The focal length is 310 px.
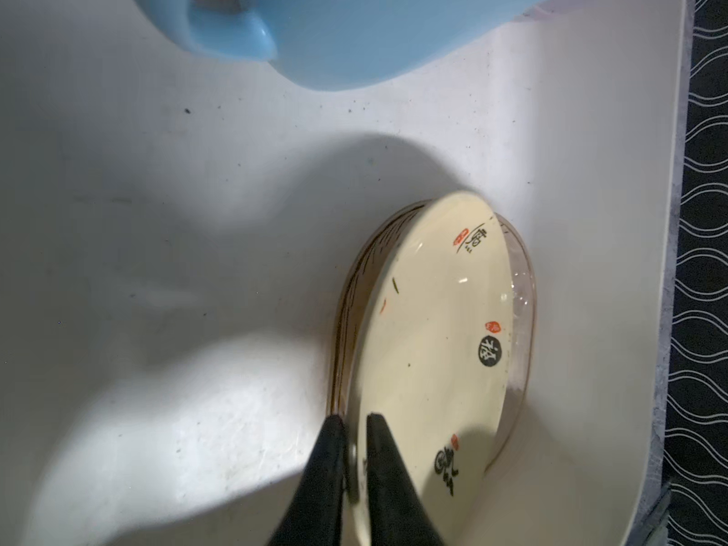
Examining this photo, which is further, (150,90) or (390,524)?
(150,90)

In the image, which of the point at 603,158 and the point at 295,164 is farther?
the point at 603,158

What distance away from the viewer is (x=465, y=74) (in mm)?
166

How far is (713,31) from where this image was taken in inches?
16.07

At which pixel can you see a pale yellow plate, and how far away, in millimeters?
(437,330), 157 millimeters

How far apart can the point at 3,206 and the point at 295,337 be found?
9.7cm

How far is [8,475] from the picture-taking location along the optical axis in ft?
0.306

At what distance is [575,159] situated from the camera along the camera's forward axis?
7.04 inches

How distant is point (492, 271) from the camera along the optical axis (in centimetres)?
17.7

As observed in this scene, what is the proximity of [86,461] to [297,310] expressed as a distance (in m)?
0.081

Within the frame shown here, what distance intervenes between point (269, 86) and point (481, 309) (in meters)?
0.149

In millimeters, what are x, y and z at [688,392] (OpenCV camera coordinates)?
(472, 162, 467)

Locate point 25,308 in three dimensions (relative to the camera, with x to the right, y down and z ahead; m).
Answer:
(-0.099, 0.010, 0.088)

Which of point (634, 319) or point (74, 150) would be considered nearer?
point (74, 150)

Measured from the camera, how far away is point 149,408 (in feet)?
0.354

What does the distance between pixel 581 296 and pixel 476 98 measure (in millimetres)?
126

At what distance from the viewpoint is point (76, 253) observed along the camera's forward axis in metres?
0.092

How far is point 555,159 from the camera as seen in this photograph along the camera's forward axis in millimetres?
187
